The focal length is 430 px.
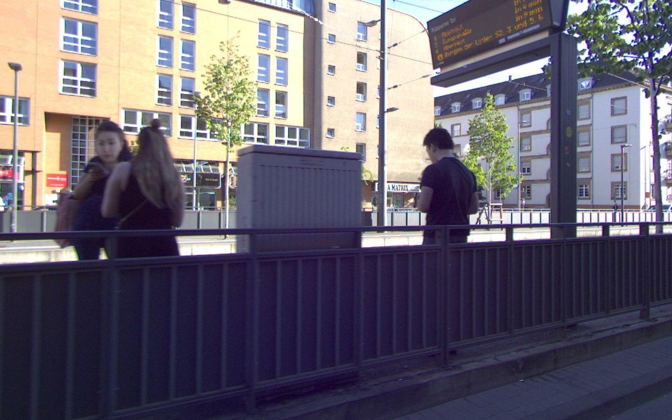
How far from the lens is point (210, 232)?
7.38 feet

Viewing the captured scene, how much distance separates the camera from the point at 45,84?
2795 centimetres

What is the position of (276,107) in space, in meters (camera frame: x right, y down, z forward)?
(-5.08, -8.36, 36.34)

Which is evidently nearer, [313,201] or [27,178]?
[313,201]

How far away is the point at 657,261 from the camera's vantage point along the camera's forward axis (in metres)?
4.74

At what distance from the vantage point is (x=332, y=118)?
1511 inches

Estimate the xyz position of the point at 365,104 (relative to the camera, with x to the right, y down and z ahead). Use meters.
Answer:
(2.79, -9.47, 40.14)

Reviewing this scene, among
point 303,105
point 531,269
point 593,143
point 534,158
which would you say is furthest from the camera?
point 534,158

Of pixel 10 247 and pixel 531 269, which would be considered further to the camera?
pixel 10 247

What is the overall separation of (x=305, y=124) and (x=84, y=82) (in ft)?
56.9

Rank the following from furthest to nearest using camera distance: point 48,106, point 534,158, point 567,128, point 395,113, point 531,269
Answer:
point 534,158, point 395,113, point 48,106, point 567,128, point 531,269

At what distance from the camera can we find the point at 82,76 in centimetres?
2915

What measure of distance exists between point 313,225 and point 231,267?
23.9 feet

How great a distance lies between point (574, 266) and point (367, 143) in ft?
121

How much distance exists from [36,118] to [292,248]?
32303 millimetres

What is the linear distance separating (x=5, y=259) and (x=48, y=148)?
2448 cm

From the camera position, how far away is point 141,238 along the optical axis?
225 centimetres

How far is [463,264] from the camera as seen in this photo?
3.20 meters

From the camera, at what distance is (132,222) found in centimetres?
257

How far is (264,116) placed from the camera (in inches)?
1406

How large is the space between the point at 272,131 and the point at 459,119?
40462 millimetres

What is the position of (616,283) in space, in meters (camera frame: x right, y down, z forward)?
(2.77, 0.70, 4.34)

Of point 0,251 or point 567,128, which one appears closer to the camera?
point 567,128
